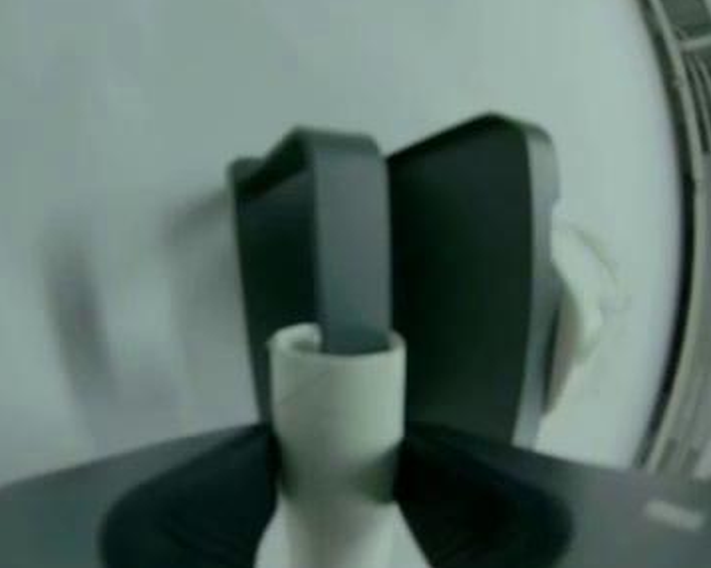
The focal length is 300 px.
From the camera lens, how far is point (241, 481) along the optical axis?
6.9 cm

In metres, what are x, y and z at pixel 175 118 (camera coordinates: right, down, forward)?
(-0.091, -0.085, 0.125)

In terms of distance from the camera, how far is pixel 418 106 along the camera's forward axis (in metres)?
0.18

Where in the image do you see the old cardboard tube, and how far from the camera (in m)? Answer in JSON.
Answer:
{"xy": [334, 388], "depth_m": 0.073}

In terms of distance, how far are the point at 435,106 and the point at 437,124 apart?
13 millimetres

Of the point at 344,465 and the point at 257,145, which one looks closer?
the point at 344,465

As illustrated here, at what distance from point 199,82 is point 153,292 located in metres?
0.12

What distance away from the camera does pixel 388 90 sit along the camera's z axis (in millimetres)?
171

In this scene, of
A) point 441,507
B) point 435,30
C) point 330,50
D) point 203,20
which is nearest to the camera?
point 441,507

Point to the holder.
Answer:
(479, 269)

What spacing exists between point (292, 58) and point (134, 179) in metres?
0.11

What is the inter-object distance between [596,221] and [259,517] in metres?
0.46

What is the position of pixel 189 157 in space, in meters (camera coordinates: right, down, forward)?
(-0.084, -0.065, 0.133)

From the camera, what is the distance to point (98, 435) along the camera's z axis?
0.425ft

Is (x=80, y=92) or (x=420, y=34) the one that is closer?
(x=80, y=92)

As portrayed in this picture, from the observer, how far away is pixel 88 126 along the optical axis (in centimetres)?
10.6

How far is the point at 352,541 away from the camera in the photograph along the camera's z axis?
8.2 cm

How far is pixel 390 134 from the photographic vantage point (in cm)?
17.7

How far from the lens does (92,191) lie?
11.2cm
